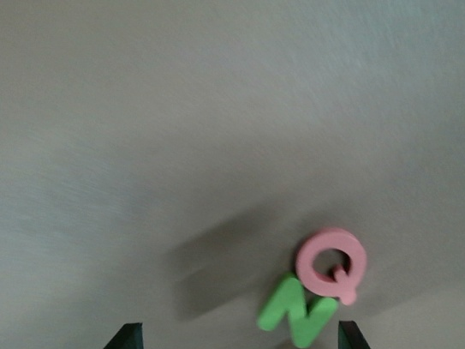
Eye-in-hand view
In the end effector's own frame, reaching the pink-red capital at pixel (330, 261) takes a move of 4.5 cm to the right, 3.2 cm up and 0.5 cm forward.
